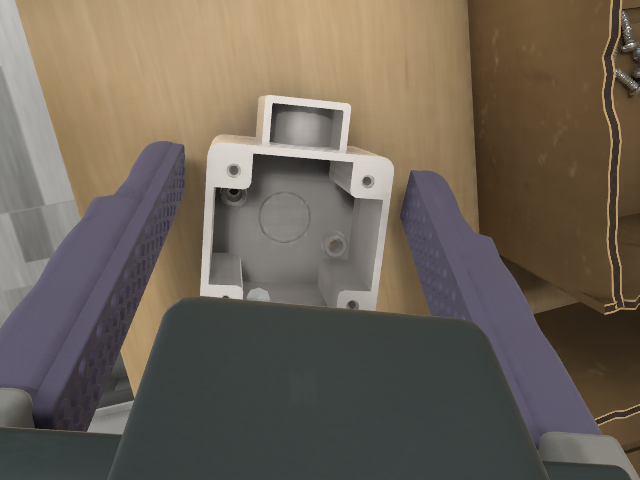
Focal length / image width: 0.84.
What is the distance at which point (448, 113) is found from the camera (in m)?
0.196

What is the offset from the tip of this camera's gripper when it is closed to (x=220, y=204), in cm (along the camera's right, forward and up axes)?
(-2.8, 2.0, -0.6)

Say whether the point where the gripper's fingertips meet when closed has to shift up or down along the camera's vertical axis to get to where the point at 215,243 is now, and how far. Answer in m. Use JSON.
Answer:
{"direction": "down", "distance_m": 0.020}

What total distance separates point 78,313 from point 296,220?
10.9 centimetres

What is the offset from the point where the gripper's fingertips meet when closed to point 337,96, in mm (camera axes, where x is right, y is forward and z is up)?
(13, 21, 32)

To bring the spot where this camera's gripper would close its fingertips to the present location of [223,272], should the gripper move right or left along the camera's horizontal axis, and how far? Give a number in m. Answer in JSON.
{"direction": "left", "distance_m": 0.023}

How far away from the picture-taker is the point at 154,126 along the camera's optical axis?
0.181 meters

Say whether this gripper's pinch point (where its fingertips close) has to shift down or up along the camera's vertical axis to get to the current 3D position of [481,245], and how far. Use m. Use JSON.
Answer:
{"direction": "down", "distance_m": 0.020}

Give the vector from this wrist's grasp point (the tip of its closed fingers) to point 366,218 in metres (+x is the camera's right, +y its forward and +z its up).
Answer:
(0.023, 0.010, -0.011)

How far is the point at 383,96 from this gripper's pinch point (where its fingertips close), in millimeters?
50

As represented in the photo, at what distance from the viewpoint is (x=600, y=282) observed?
14.4 cm

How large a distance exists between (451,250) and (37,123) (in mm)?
898

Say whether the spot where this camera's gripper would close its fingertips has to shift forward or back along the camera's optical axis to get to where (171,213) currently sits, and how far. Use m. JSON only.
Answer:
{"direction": "back", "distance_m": 0.021}

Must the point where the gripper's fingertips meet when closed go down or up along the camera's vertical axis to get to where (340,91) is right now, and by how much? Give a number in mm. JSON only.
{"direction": "up", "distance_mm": 34}

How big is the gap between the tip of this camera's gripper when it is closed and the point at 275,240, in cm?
3.3

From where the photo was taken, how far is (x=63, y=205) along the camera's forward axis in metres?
0.898

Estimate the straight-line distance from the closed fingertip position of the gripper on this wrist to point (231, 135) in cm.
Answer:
3.2

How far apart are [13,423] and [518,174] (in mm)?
153

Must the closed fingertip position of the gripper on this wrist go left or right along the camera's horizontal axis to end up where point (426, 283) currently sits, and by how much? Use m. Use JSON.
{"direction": "right", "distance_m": 0.034}

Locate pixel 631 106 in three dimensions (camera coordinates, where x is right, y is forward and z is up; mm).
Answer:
(118, 203, 50)
